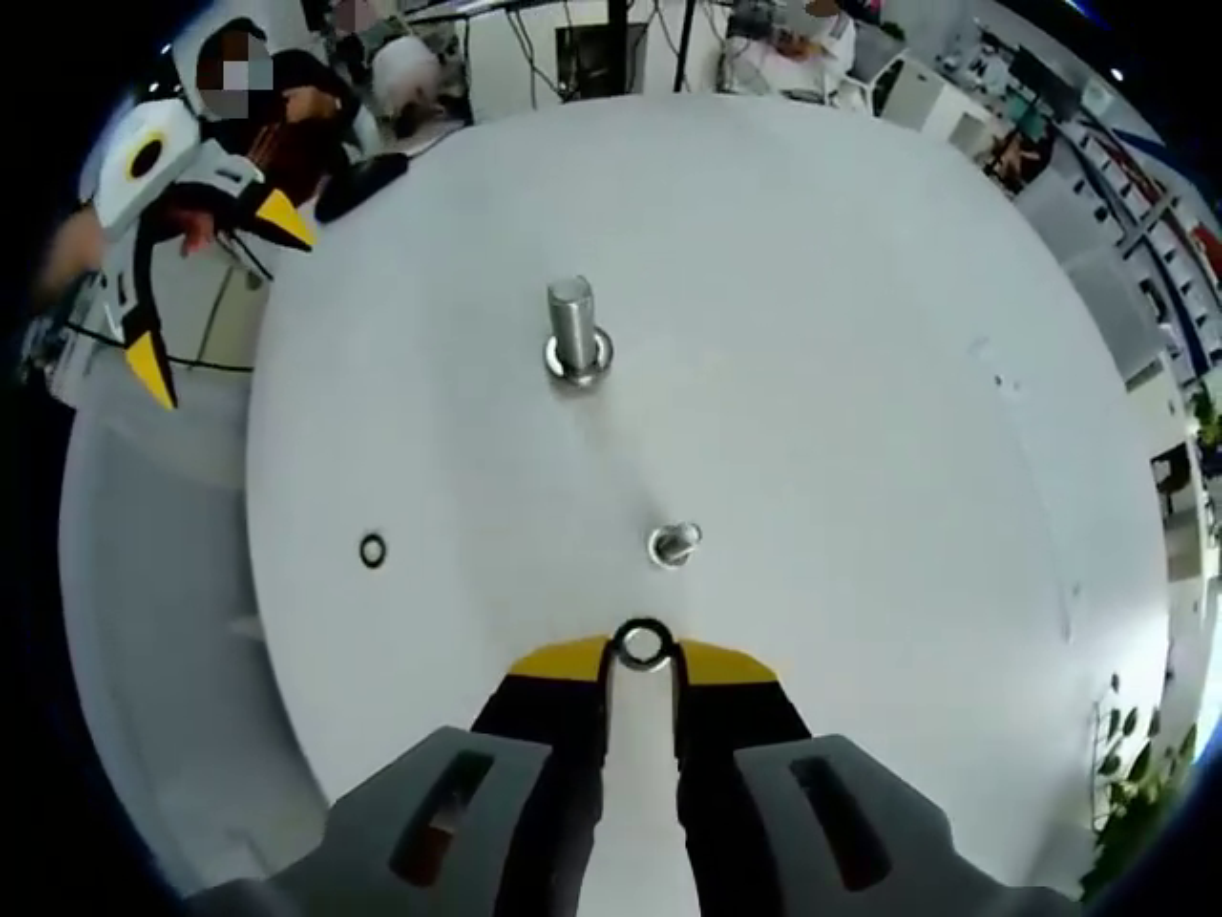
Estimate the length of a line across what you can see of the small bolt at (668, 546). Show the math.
Real span ≈ 2.6 cm
Edges: (646, 550), (699, 542)
Apparent span = √((699 − 646)² + (550 − 542)²) = 54 px
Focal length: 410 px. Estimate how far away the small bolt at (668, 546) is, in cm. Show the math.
Distance = focal length × real span ÷ apparent span = 410 × 2.6 ÷ 54 = 19.7 cm
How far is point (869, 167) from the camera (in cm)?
31.6
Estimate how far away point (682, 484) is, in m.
0.20
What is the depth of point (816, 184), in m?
0.29
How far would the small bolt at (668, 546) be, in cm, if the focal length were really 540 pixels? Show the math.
Distance = focal length × real span ÷ apparent span = 540 × 2.6 ÷ 54 = 26.0 cm
